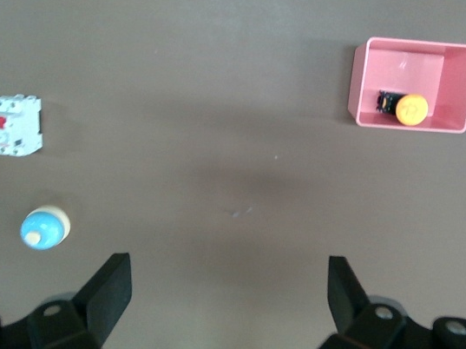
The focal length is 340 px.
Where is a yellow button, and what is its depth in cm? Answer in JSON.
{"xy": [411, 110], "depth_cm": 40.8}
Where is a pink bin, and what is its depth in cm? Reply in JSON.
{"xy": [435, 70], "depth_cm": 47.4}
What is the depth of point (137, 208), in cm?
52.0
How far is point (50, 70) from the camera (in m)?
0.47
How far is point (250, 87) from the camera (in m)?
0.48
